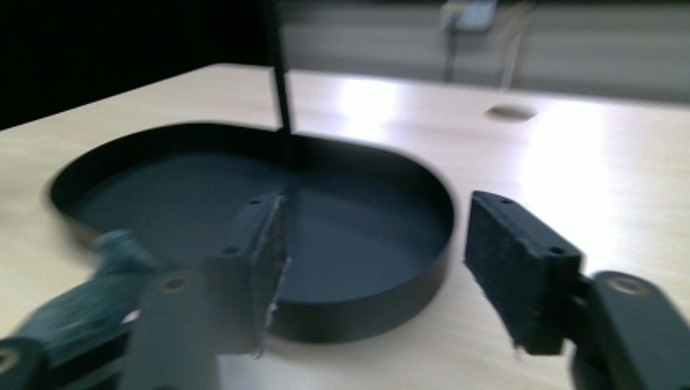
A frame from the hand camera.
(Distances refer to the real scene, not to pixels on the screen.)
> Please determine how far apart point (301,241) and point (659,242) are. Use a full sentence.
The straight-line distance between point (301,241) and point (659,242) is 22.1 centimetres.
> distance from camera to point (567,17)? Use a full sentence.
In this image, the depth of point (567,17) is roughly 113.0 centimetres.
> is the camera less than 10 centimetres away from point (659,242)
True or false?
False
> How far from the camera would you say point (645,254) is? Use a full sentence.
Point (645,254) sits 20.8 centimetres from the camera.
> Between point (458,189) and point (301,241), which is nearer the lens? Use a full sentence.
Comparing point (301,241) and point (458,189), the smaller distance from the camera belongs to point (301,241).
